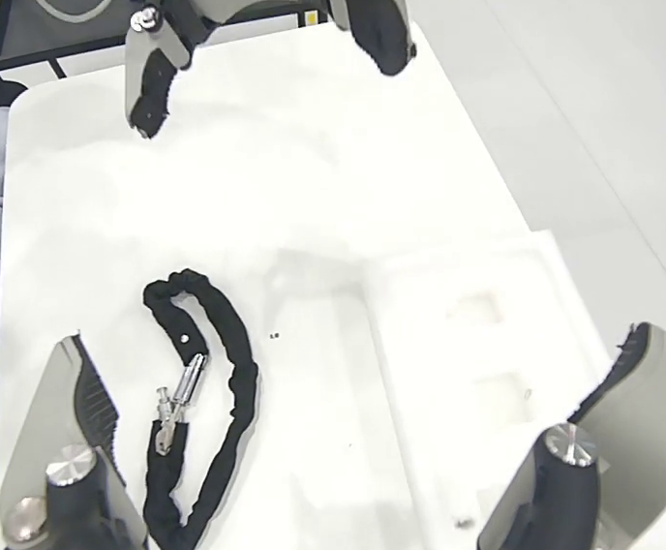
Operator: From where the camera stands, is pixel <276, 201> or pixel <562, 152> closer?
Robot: pixel <276, 201>
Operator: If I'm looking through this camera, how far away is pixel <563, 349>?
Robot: roughly 42.5 centimeters
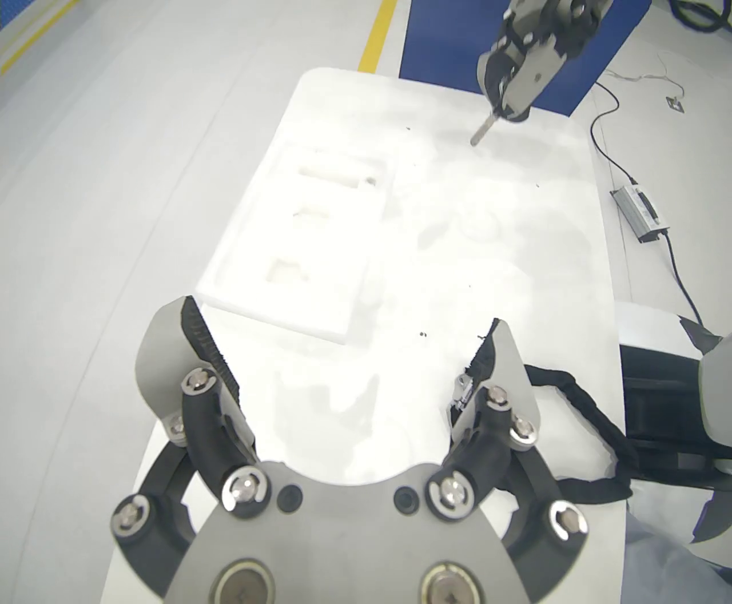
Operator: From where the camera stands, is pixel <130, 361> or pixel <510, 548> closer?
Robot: pixel <510, 548>
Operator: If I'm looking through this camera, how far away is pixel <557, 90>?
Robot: roughly 54.3 centimeters
